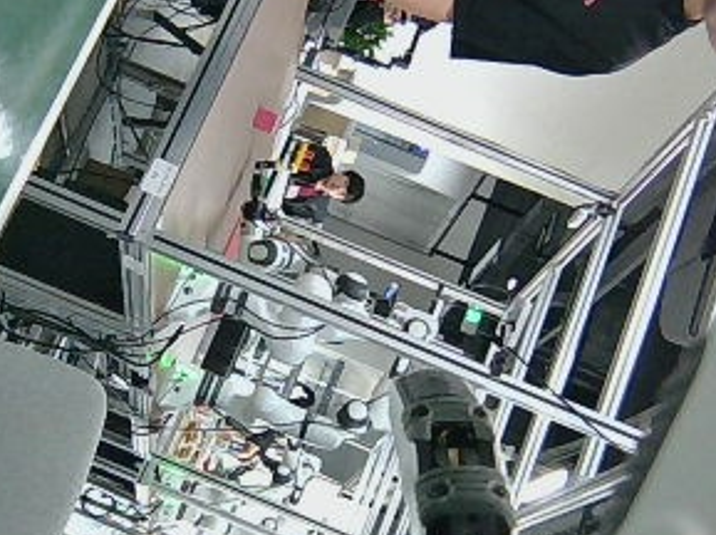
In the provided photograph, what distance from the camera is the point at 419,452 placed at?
206 millimetres

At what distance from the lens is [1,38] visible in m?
0.226

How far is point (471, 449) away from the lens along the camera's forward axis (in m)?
0.203

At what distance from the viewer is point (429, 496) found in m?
0.199

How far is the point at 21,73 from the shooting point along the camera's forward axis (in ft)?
0.799

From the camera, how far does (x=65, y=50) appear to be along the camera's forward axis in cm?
26.5

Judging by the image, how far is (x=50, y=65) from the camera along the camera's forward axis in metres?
0.259

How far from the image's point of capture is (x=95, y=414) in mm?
1781
